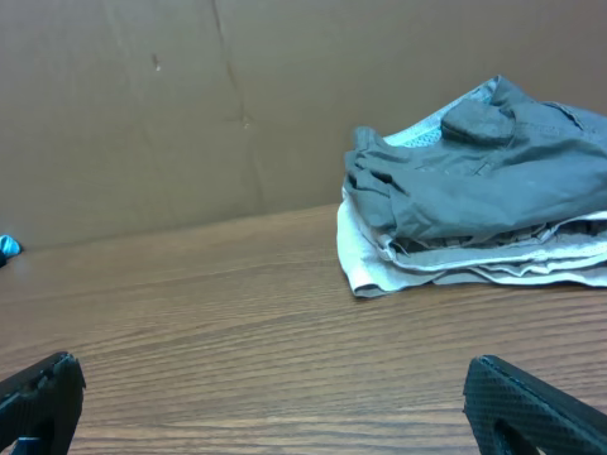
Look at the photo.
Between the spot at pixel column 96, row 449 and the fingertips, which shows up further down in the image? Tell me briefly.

The spot at pixel column 96, row 449 is further down in the image.

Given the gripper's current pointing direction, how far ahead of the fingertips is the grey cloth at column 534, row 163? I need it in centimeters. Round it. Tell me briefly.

About 33 centimeters along the axis.

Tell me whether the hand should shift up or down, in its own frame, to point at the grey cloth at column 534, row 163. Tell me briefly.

Shift down.

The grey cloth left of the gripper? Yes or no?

no

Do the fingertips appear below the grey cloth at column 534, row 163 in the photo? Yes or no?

Yes.

